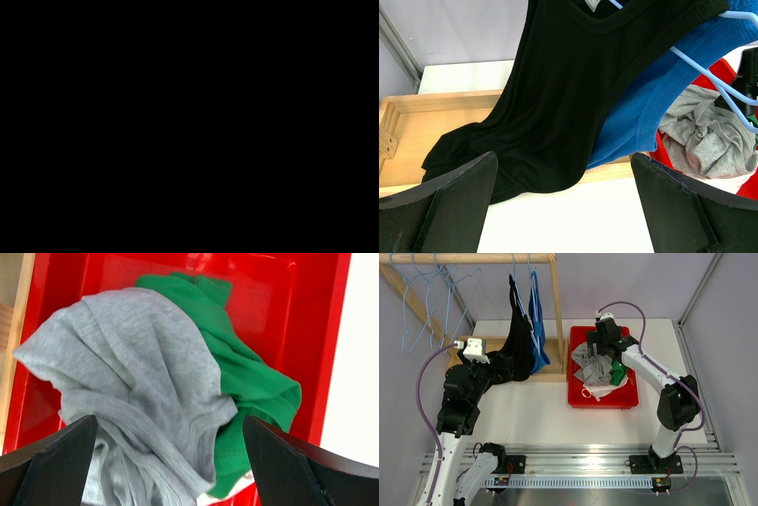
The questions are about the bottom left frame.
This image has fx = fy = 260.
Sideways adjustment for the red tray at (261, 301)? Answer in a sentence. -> The off-center distance of the red tray at (261, 301) from the gripper centerline is 11.2 centimeters right.
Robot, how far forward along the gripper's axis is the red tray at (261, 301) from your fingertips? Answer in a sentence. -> The forward distance from the fingertips along the approach axis to the red tray at (261, 301) is 20.2 centimeters.
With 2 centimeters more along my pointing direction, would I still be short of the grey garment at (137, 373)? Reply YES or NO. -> YES
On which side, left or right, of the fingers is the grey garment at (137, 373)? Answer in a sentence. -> To line up with the grey garment at (137, 373), the gripper must shift left.
